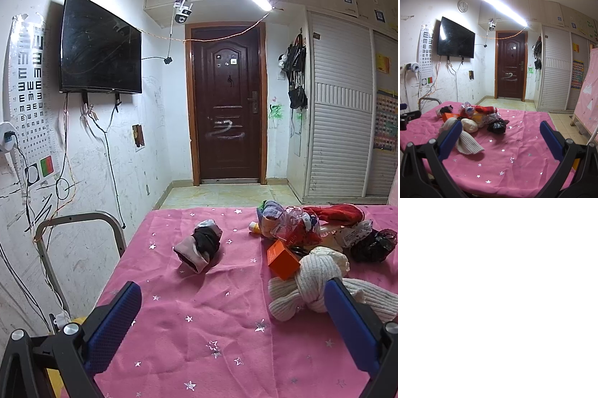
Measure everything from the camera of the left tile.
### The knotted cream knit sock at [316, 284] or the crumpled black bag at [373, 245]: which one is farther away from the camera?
The crumpled black bag.

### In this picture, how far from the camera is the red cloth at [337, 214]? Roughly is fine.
27 cm.

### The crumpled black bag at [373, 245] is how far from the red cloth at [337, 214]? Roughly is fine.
7 cm.

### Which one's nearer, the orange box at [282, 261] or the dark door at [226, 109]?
The orange box.

